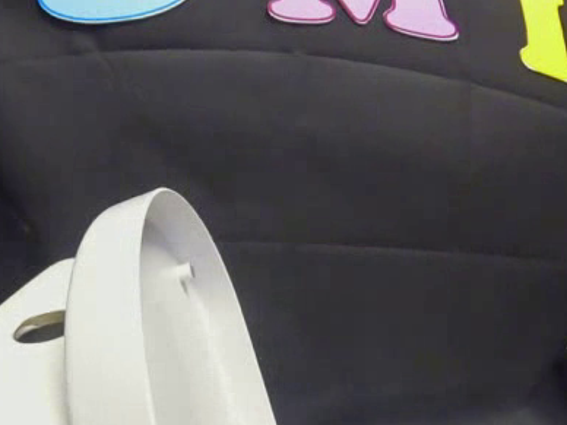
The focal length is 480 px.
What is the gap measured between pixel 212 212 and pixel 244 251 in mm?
99

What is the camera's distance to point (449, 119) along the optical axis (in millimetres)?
853

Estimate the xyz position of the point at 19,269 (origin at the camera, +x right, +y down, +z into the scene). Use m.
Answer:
(-0.499, 0.104, 0.812)

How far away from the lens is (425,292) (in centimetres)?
91.6

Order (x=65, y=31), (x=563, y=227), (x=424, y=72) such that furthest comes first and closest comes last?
(x=563, y=227)
(x=424, y=72)
(x=65, y=31)

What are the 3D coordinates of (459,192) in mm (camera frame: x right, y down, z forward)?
(336, -63, 883)

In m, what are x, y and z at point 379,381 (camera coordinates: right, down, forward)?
(0.217, 0.396, 0.950)

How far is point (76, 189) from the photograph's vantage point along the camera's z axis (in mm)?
788

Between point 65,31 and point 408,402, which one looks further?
point 408,402

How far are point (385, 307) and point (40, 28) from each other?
0.87 m

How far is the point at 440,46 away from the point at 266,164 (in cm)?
43.6

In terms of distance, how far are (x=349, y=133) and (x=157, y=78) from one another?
0.34 m

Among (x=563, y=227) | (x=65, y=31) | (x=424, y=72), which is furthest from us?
(x=563, y=227)

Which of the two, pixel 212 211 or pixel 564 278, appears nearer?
pixel 212 211

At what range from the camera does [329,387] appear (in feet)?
3.07

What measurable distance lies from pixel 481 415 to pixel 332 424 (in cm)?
40.3

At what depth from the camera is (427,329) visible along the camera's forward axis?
36.87 inches

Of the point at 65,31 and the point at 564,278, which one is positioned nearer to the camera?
the point at 65,31

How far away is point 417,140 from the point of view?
2.798ft

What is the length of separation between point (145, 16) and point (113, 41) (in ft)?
0.25

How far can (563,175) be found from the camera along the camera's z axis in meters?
0.91

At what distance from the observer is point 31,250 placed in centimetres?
80.4

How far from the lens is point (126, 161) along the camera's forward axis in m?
0.79
